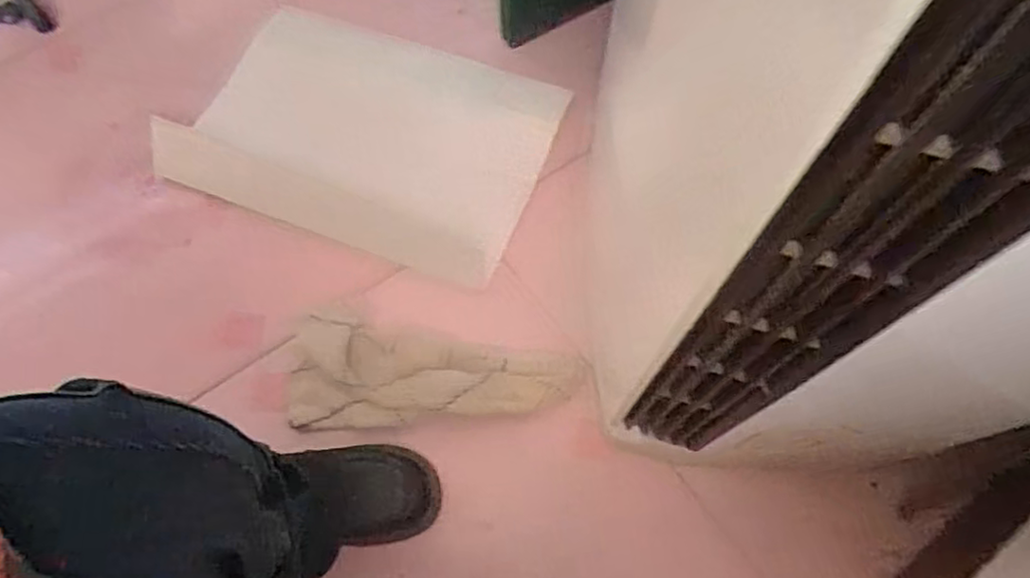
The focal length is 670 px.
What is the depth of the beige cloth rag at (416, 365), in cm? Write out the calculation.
Endpoints: (290, 370), (582, 370)
True size ≈ 32.1 cm
Size in the image = 582 - 290 = 292 px
Distance = focal length · true size / size in the image = 670 · 32.1 / 292 = 73.7 cm
